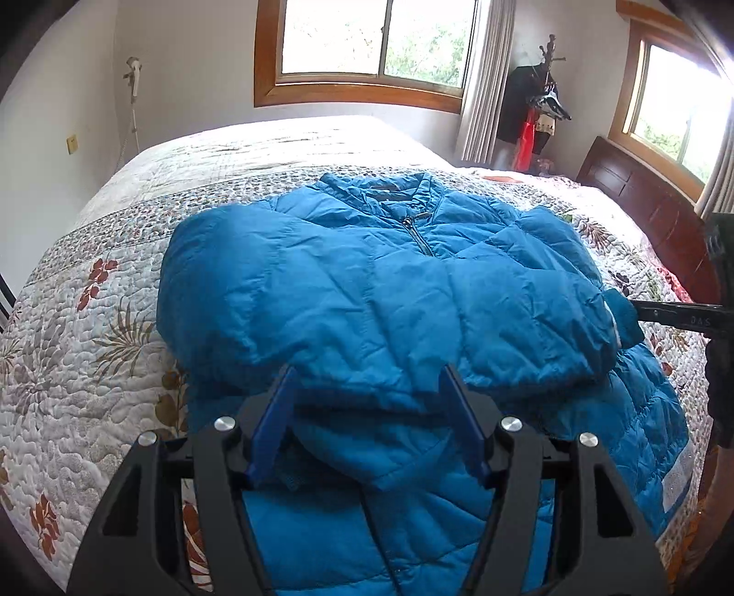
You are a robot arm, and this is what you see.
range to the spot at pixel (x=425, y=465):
13.2 cm.
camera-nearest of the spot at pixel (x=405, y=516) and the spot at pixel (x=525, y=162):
The spot at pixel (x=405, y=516).
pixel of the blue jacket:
(x=390, y=294)
